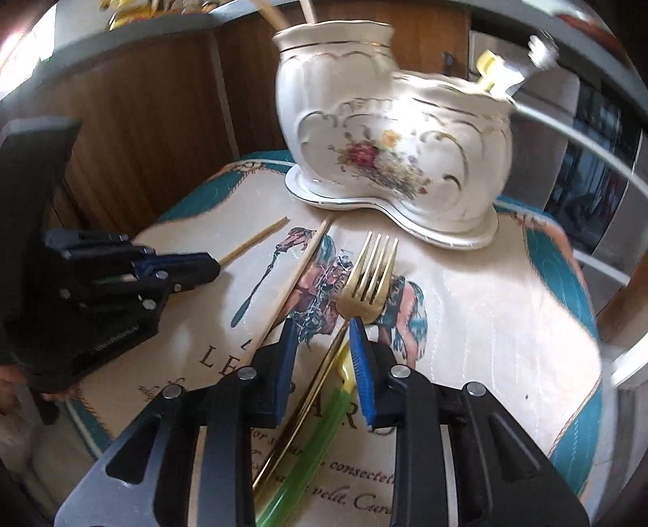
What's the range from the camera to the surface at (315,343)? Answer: About 5.2 in.
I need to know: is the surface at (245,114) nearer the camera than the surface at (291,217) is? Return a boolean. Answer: False
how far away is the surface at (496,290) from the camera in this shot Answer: About 5.5 in.
